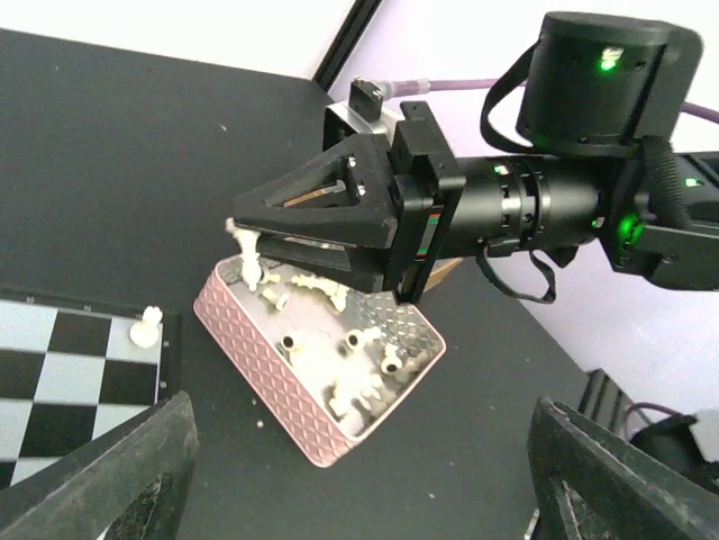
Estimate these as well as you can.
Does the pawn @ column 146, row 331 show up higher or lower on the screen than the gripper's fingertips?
Higher
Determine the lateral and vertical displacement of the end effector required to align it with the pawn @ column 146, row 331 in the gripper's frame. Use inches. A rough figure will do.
left 6, then down 4
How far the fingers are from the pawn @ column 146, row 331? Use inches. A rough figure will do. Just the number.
10
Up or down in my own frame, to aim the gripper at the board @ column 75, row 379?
down
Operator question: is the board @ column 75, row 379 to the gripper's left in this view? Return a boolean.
True
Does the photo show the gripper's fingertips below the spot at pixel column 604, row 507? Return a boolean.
False
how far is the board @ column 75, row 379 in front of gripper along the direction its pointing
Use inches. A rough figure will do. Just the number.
5
